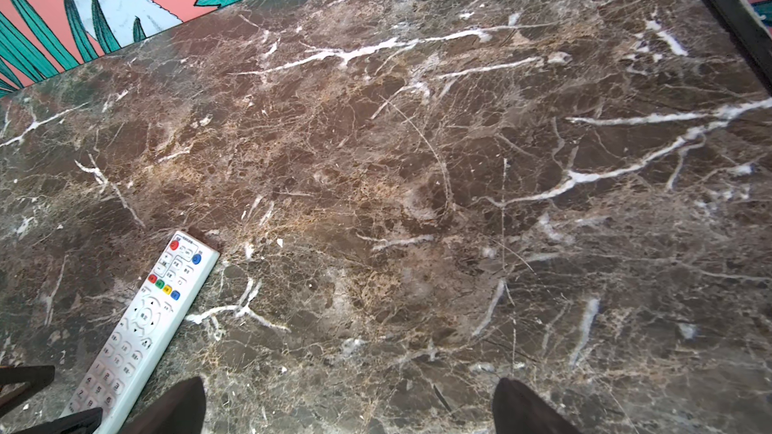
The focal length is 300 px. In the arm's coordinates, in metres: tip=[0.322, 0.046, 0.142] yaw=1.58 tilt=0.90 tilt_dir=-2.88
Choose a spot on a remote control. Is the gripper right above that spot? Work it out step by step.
Remote control: at (119, 371)
Where the gripper would land: (400, 377)
Error right in the image: about -0.230 m
Error up in the image: about 0.004 m
Image right, in the arm's axes = (cos(yaw), sin(yaw)) = (cos(1.58), sin(1.58)) = (-0.009, 1.000)
Image up, in the arm's axes = (-sin(yaw), cos(yaw)) = (-1.000, -0.009)
Move = error right * image right + error up * image up = -0.230 * (-0.009, 1.000) + 0.004 * (-1.000, -0.009) = (-0.002, -0.230) m
Target = tip + move = (0.322, 0.046) + (-0.002, -0.230) = (0.320, -0.184) m
Length of the move = sqrt((-0.002)^2 + (-0.230)^2) = 0.230 m
Lined up (within 0.02 m)? 0.230 >= 0.02, so no
